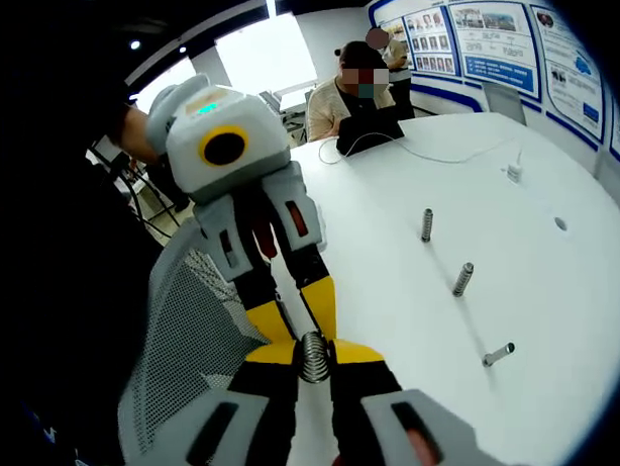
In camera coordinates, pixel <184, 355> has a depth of 7.6 in.
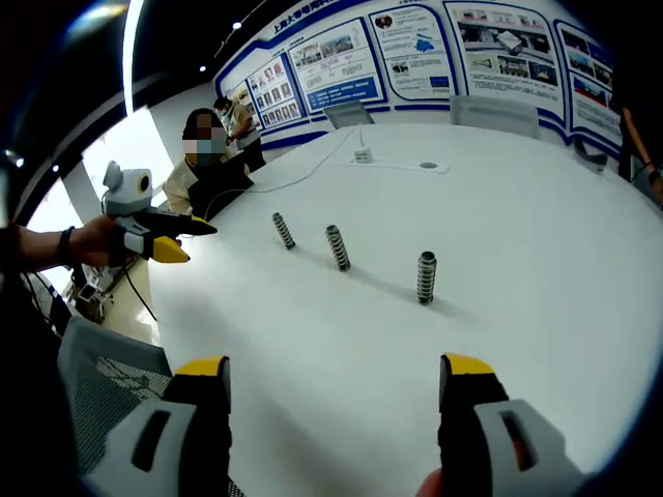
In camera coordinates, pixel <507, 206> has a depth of 10.5 in.
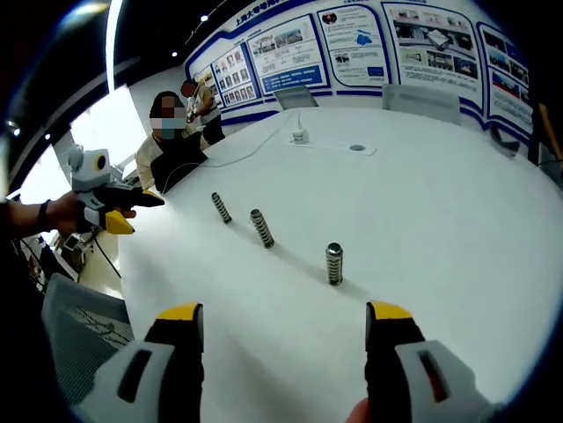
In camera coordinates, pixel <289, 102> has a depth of 54.0 in.
